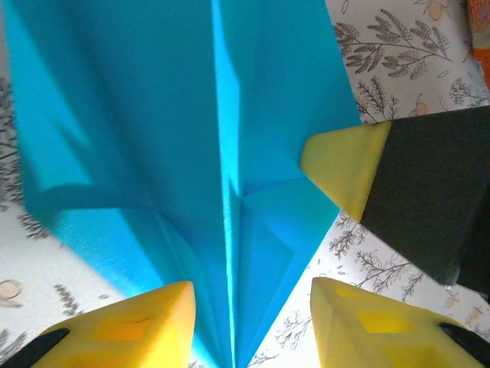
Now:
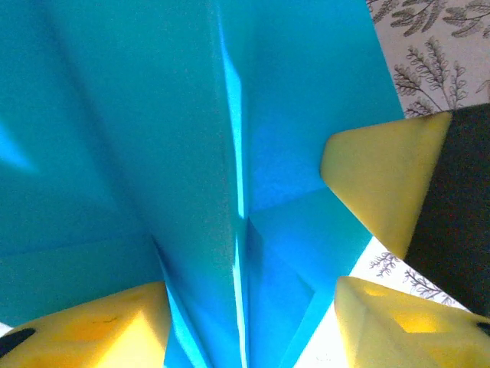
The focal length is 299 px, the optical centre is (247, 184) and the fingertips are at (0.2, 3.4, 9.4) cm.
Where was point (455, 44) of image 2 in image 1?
[391, 82]
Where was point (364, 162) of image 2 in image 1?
[332, 157]
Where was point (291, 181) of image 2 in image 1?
[277, 171]
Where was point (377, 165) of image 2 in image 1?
[341, 158]
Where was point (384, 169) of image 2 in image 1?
[346, 161]
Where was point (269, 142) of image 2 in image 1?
[261, 138]
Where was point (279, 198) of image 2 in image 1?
[268, 185]
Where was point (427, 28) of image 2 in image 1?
[371, 69]
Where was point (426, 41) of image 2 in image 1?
[371, 78]
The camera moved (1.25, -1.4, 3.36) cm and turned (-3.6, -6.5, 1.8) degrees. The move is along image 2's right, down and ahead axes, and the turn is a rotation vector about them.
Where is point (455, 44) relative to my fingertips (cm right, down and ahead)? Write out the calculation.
In image 1: (391, 82)
Lens distortion: small
With the camera's turn undone = (391, 82) rotated by (3.6, 6.5, -1.8) degrees = (436, 48)
Disparity in x = 436 - 455 = -19 px
Pixels from centre = 436 - 247 = 189 px
Depth = (focal length * move right - pixels from centre * move ahead) / disparity = (299 * 1.25 - 189 * 3.36) / (-19) = (373.75 - 635.04) / (-19) = -261.29 / (-19) = 13.8 cm
Right of the camera = (x - centre x) * depth / focal length = (455 - 247) * 13.8 / 299 = 9.6 cm
Down from the camera = (y - centre y) * depth / focal length = (44 - 184) * 13.8 / 299 = -6.5 cm
Offset = (right, down, depth) - fingertips = (9.6, -6.5, 13.8) - (0.2, 3.4, 9.4) = (9.4, -9.9, 4.4) cm
Between the fingers? no
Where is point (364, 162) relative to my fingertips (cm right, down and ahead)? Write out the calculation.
In image 1: (332, 157)
Lens distortion: small
With the camera's turn undone = (332, 157) rotated by (3.6, 6.5, -1.8) degrees = (370, 133)
Disparity in y = 133 - 162 = -29 px
Pixels from centre = 133 - 184 = -51 px
Depth = (focal length * move down - pixels from centre * move ahead) / disparity = (299 * (-1.4) - (-51) * 3.36) / (-29) = (-418.6 - (-171.36)) / (-29) = -247.24 / (-29) = 8.5 cm
Right of the camera = (x - centre x) * depth / focal length = (364 - 247) * 8.5 / 299 = 3.3 cm
Down from the camera = (y - centre y) * depth / focal length = (162 - 184) * 8.5 / 299 = -0.6 cm
Offset = (right, down, depth) - fingertips = (3.3, -0.6, 8.5) - (0.2, 3.4, 9.4) = (3.1, -4.0, -0.9) cm
Between the fingers? no
